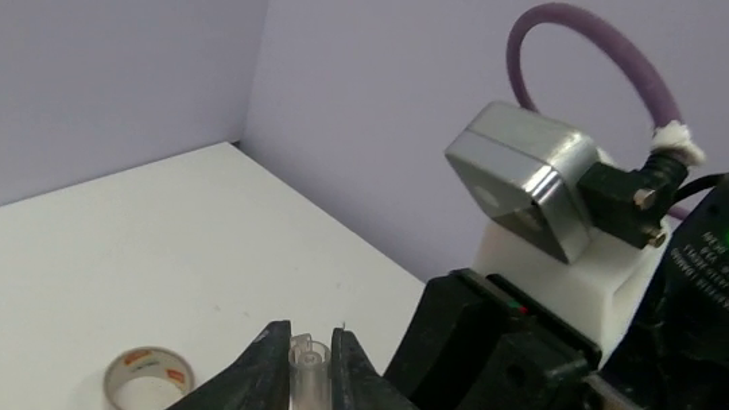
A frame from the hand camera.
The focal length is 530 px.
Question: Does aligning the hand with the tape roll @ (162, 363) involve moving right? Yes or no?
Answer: no

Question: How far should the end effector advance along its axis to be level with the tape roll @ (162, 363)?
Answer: about 7.7in

